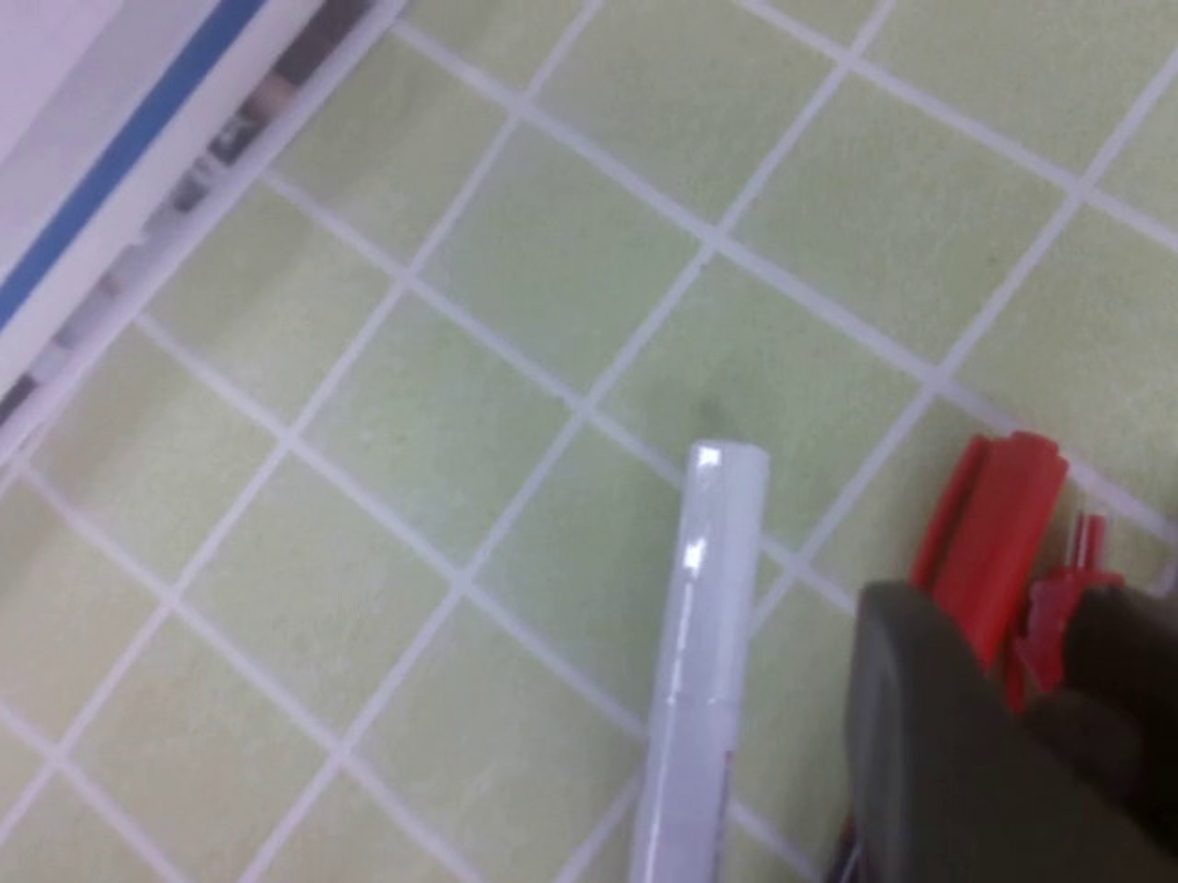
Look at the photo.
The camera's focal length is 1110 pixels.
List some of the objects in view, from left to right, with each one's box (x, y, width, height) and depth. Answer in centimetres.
white marker: [629, 442, 140, 441]; 18.4 cm
red plastic part: [911, 432, 157, 238]; 17.9 cm

